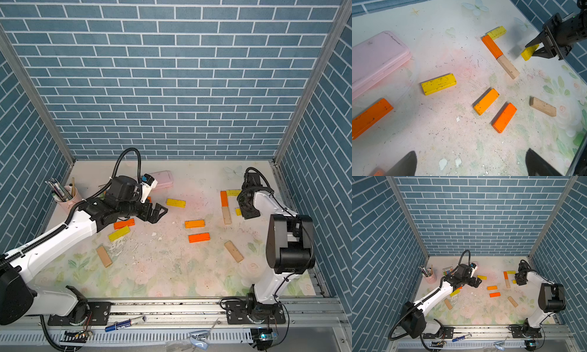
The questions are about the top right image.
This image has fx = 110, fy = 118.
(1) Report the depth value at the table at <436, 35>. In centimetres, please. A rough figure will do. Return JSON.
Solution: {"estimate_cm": 36}
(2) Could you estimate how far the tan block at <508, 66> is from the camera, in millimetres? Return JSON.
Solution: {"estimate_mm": 375}
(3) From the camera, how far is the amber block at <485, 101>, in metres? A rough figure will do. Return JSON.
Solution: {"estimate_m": 0.31}
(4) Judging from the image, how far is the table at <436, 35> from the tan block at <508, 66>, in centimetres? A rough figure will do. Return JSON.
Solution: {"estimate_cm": 26}
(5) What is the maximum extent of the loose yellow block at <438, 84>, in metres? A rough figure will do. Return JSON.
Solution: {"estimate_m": 0.09}
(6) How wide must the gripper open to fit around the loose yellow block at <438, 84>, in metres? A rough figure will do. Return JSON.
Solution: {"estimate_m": 0.03}
